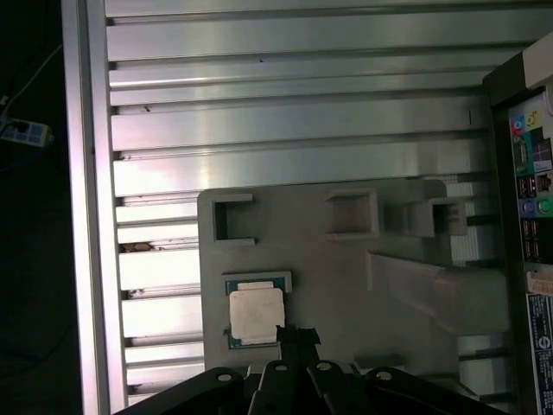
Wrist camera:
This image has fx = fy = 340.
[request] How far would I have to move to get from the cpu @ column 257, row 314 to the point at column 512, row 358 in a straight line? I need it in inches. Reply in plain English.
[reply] A straight line from the cpu @ column 257, row 314 to the point at column 512, row 358 would be 9.0in long.
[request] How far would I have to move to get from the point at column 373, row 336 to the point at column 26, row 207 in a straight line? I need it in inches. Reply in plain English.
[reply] A straight line from the point at column 373, row 336 to the point at column 26, row 207 would be 46.6in long.
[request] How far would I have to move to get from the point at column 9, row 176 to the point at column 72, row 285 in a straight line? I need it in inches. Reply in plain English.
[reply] A straight line from the point at column 9, row 176 to the point at column 72, row 285 would be 15.7in long.
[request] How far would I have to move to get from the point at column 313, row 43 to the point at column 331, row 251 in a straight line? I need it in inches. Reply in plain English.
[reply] A straight line from the point at column 313, row 43 to the point at column 331, row 251 would be 7.3in long.
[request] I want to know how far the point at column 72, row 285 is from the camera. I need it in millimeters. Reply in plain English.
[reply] From the viewpoint of this photo, the point at column 72, row 285 is 1078mm away.
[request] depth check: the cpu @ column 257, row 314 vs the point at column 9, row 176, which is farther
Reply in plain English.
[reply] Comparing the point at column 9, row 176 and the cpu @ column 257, row 314, the more distant object is the point at column 9, row 176.
